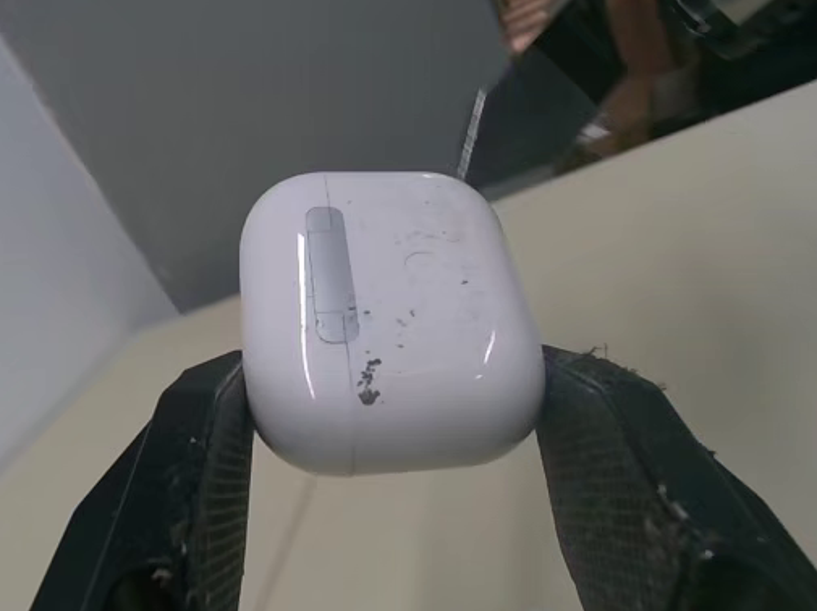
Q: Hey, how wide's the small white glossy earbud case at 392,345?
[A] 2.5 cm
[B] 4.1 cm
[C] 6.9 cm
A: [B]
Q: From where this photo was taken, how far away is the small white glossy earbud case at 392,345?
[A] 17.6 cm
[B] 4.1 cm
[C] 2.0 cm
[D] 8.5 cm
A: [D]
